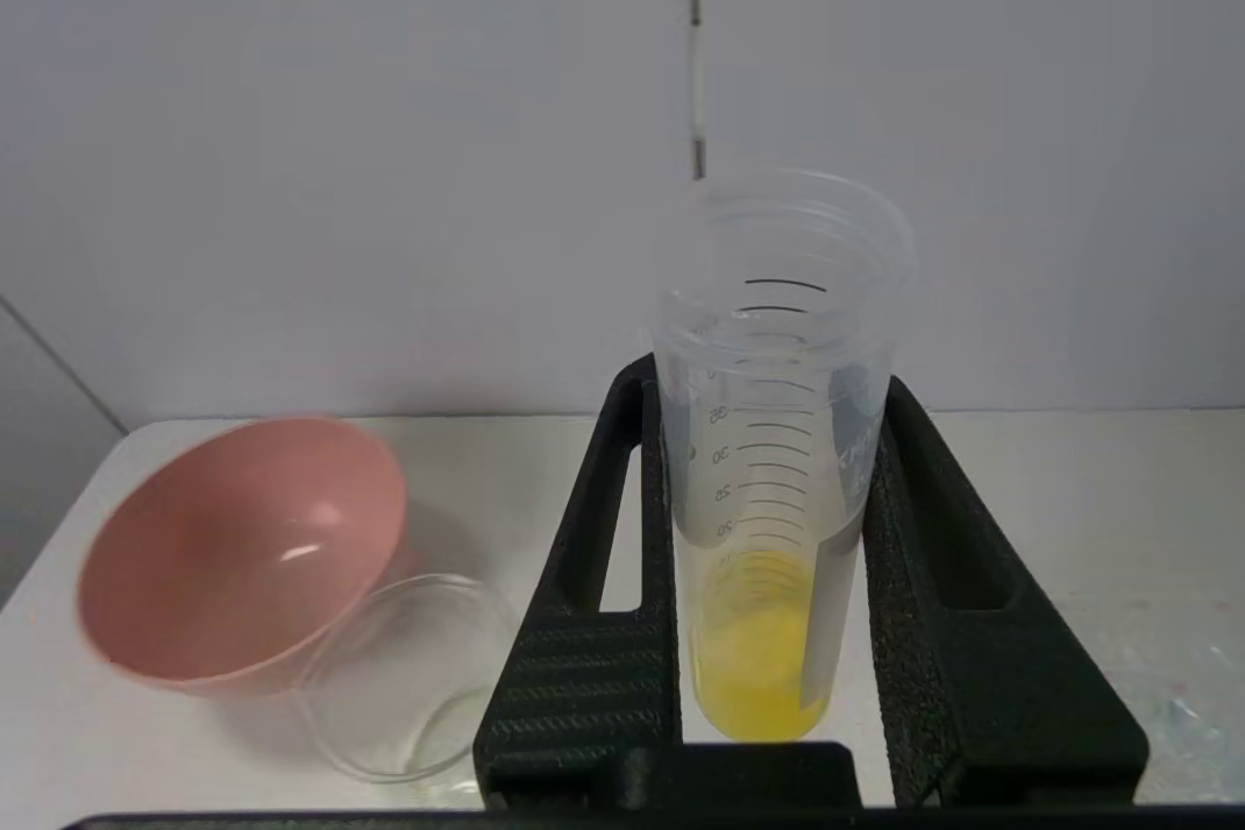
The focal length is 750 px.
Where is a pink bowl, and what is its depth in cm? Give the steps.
Pixel: (243, 548)
Edge pixels: (156, 472), (327, 627)
Apparent size = sqrt((327 - 156)^2 + (627 - 472)^2) = 231 px
Physical size: about 12.1 cm
Distance from the camera = focal length * physical size / apparent size = 750 * 12.1 / 231 = 39.3 cm
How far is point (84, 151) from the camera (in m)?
0.359
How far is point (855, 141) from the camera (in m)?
0.358
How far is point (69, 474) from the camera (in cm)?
56.1
